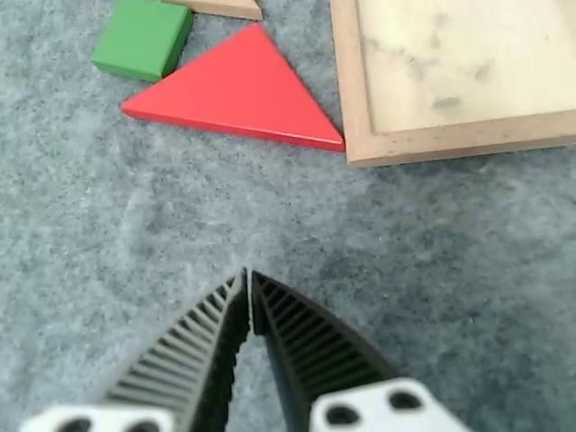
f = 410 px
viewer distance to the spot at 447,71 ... 15 cm.
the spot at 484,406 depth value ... 13 cm.
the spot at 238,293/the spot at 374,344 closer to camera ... The spot at 238,293.
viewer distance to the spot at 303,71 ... 16 cm.
